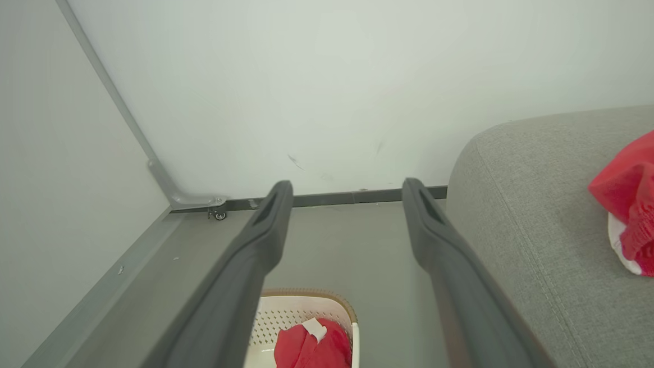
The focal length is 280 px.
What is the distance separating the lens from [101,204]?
79.0 cm

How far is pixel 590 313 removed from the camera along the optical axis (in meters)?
0.201

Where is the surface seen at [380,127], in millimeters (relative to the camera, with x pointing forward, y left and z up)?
(776, -149, 159)

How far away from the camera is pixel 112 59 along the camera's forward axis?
816 millimetres

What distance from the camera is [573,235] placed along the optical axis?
0.250 m

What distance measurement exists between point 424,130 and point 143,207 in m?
0.920

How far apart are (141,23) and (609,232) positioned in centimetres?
101.4

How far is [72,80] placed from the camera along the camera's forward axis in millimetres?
757

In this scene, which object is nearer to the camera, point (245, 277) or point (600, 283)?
point (245, 277)

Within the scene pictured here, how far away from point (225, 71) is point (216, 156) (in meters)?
0.289

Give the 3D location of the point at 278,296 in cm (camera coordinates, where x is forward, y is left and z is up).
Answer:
(54.7, 9.9, -22.6)

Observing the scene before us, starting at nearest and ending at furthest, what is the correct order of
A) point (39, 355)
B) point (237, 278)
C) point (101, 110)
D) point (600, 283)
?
point (237, 278)
point (600, 283)
point (39, 355)
point (101, 110)

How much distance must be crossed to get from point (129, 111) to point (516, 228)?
1.081m

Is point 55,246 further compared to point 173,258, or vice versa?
point 173,258

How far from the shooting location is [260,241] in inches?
3.36

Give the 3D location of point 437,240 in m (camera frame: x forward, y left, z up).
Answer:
(0.081, -0.033, -0.017)

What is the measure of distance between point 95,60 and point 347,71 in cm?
74.5

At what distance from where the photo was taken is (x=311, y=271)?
75.4 cm

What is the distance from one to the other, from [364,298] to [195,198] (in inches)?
28.74

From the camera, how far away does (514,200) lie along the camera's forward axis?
322 mm

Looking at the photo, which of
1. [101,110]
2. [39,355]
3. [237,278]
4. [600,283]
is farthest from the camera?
[101,110]

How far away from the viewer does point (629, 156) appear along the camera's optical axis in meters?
0.219

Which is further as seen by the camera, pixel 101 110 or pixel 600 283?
pixel 101 110
